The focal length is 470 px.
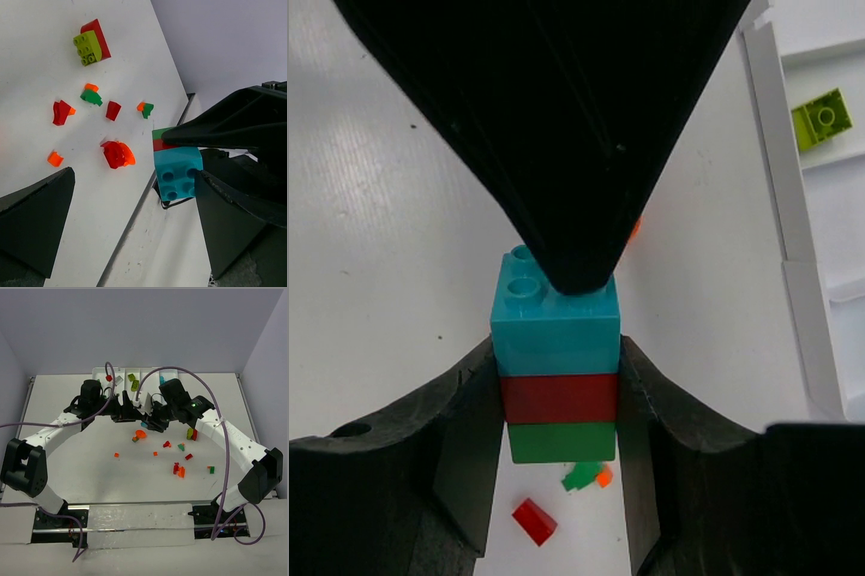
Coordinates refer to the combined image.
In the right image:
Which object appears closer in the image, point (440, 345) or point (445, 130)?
point (445, 130)

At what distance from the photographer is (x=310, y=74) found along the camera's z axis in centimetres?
31.6

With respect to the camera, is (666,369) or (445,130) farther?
(666,369)

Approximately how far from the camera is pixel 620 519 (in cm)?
38.2

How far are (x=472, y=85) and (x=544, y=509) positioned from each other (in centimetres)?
36.0

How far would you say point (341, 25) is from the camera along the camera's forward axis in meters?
0.316

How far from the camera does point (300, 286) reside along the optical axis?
329mm

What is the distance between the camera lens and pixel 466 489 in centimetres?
9.2

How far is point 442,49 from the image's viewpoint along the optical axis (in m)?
0.075

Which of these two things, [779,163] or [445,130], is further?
[779,163]

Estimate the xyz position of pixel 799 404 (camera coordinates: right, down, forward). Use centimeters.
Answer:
(18.8, 9.8, 39.6)

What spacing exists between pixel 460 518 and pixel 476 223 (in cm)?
27.4

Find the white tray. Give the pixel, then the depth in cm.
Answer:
[857,192], 37.9 cm

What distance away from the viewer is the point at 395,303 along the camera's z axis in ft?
1.114

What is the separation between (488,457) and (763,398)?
332 mm

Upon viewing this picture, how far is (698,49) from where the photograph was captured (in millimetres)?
72

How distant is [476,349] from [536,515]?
282 mm

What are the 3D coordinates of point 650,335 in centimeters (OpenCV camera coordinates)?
(5.8, 3.7, 37.0)
